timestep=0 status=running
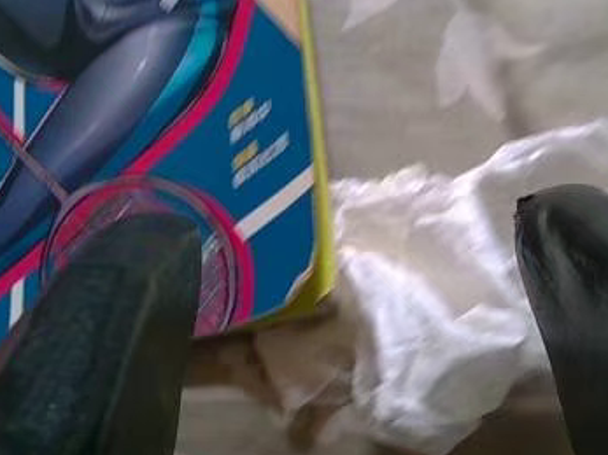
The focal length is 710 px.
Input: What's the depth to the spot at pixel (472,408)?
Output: ~12.2 centimetres
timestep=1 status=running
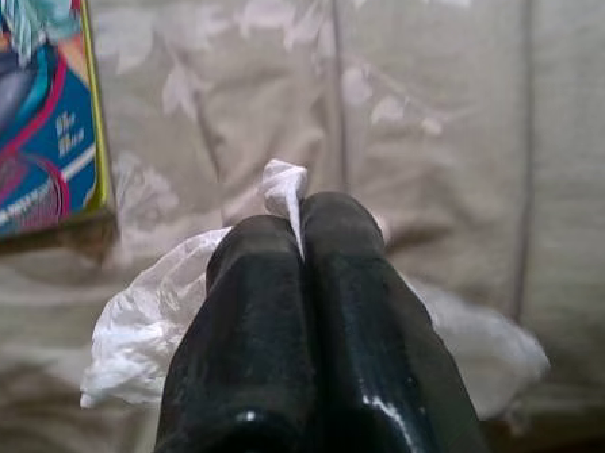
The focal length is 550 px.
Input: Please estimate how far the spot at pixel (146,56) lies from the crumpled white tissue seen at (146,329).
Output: ~19.4 centimetres
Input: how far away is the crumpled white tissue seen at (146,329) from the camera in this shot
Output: ~11.8 centimetres
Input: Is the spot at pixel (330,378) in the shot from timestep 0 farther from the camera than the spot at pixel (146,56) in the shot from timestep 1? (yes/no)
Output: no
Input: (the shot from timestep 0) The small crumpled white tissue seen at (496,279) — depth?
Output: ~12.1 centimetres
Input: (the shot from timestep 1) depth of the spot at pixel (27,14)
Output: ~25.7 centimetres
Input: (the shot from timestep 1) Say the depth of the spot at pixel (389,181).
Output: ~26.5 centimetres
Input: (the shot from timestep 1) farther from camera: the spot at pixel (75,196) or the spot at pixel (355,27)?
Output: the spot at pixel (355,27)
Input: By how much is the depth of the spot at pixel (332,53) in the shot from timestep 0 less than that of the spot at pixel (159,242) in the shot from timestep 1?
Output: 8.1 centimetres
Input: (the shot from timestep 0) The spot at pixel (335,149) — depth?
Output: ~15.6 centimetres
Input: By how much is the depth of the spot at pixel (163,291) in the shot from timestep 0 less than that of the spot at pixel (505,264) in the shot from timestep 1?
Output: 18.9 centimetres
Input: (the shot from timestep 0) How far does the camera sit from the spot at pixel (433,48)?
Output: ~16.4 centimetres
